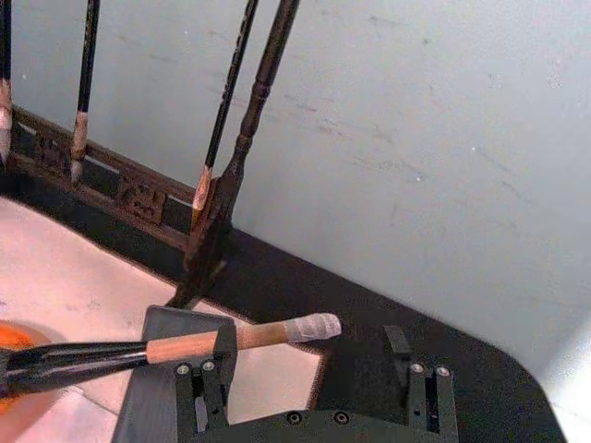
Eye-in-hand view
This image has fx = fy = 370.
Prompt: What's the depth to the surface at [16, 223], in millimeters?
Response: around 352 millimeters

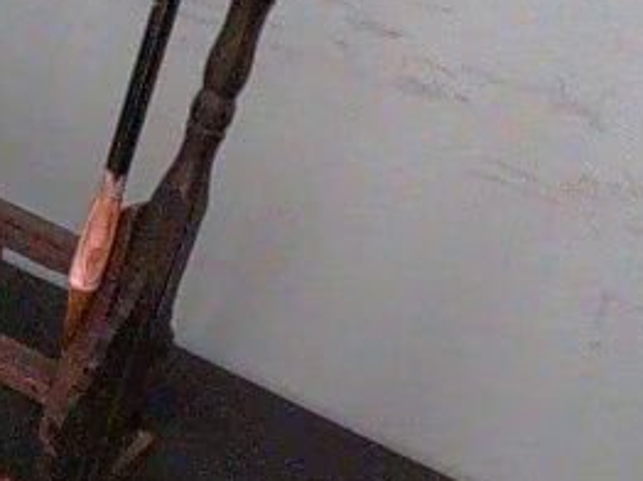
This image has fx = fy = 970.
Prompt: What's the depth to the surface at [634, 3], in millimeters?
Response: around 394 millimeters

